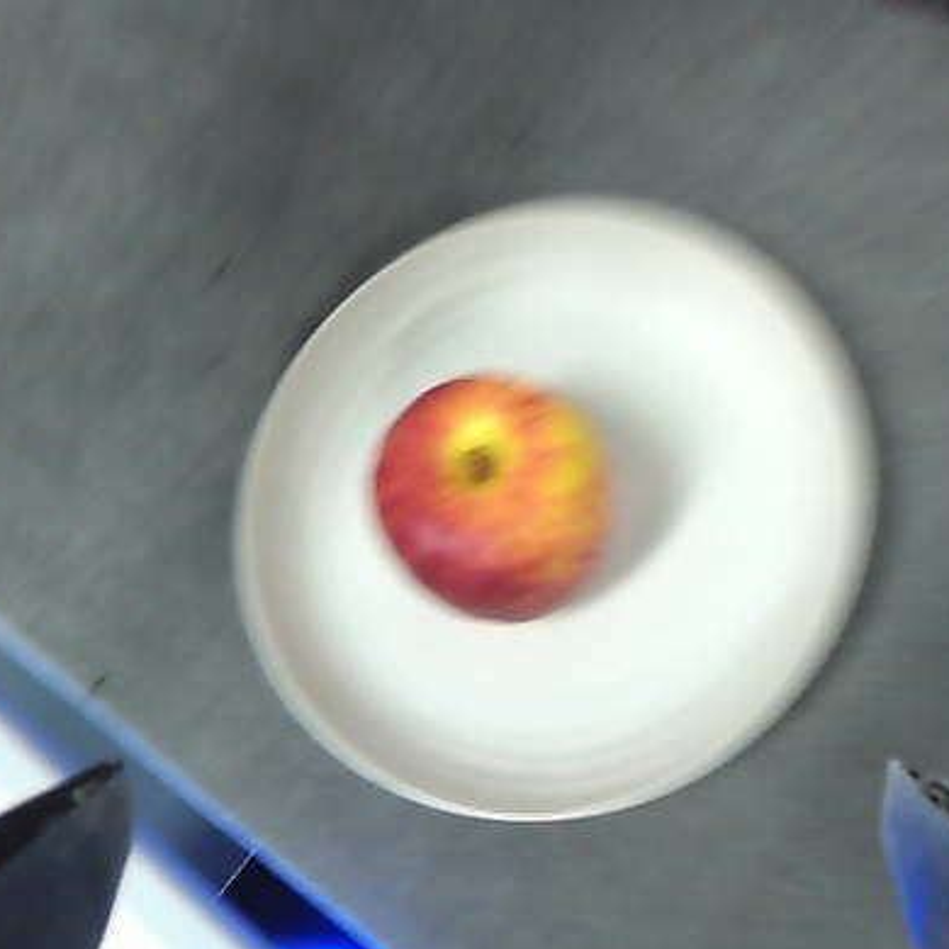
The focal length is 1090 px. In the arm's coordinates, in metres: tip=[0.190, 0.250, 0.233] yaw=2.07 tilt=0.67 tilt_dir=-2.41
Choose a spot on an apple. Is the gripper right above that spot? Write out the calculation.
Apple: pixel (492, 495)
Going straight down, the gripper lands at: (646, 854)
Gap right in the picture ≈ -0.036 m
Gap up in the picture ≈ 0.093 m
Picture right, in the arm's axes = (cos(yaw), sin(yaw)) = (cos(2.07), sin(2.07)) = (-0.479, 0.878)
Picture up, in the arm's axes = (-sin(yaw), cos(yaw)) = (-0.878, -0.479)
Move = gap right * picture right + gap up * picture up = -0.036 * (-0.479, 0.878) + 0.093 * (-0.878, -0.479) = (-0.064, -0.076) m
Target = tip + move = (0.190, 0.250) + (-0.064, -0.076) = (0.126, 0.174) m
Length of the move = sqrt((-0.064)^2 + (-0.076)^2) = 0.099 m
Lined up (within 0.02 m)? 0.099 >= 0.02, so no
